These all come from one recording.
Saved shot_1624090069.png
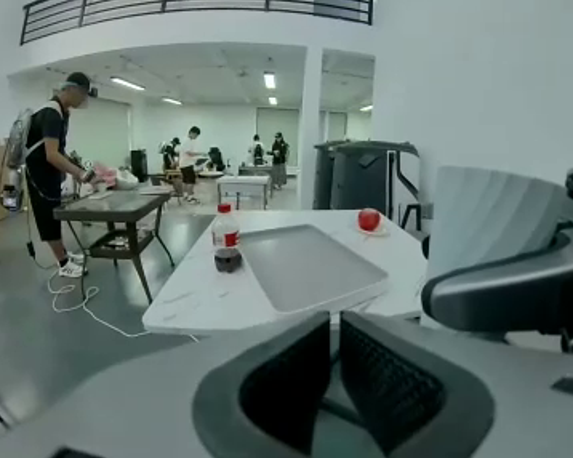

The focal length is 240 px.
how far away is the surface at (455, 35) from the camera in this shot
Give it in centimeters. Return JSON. {"value_cm": 120.7}
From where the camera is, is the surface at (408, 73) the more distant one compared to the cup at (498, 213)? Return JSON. {"value": true}
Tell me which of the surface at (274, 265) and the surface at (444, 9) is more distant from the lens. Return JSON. {"value": "surface at (444, 9)"}
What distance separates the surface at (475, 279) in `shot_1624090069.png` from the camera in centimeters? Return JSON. {"value_cm": 8.8}
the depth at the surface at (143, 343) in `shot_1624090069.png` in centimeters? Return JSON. {"value_cm": 125.6}
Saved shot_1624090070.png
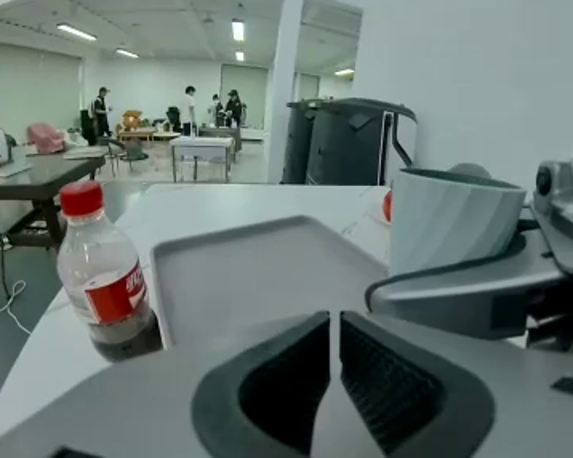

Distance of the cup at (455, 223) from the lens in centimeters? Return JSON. {"value_cm": 9.8}
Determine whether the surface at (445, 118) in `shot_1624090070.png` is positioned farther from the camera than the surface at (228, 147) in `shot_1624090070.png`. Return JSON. {"value": false}
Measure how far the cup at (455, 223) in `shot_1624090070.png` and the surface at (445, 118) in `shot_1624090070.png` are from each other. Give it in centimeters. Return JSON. {"value_cm": 170.5}
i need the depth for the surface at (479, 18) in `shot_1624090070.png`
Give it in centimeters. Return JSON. {"value_cm": 84.0}
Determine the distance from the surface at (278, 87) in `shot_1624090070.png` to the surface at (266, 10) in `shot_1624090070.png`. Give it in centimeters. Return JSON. {"value_cm": 179.5}
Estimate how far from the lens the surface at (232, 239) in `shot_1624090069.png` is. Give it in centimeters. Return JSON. {"value_cm": 54.5}
